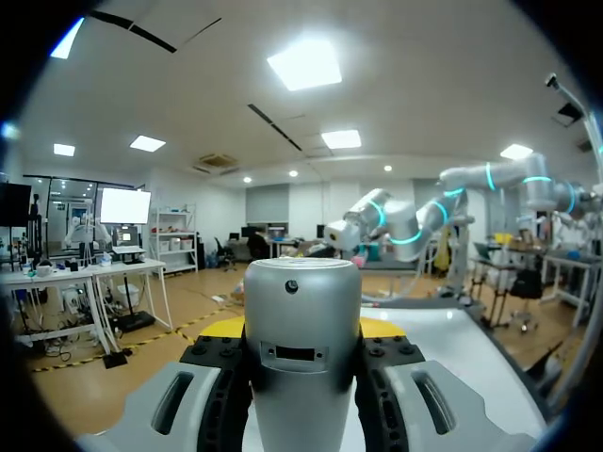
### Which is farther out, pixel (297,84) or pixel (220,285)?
pixel (220,285)

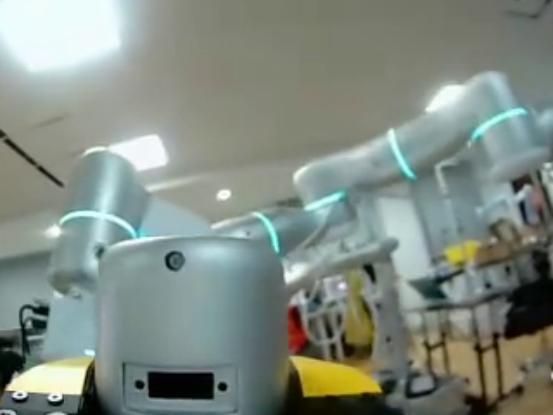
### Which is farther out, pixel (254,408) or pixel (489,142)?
pixel (489,142)

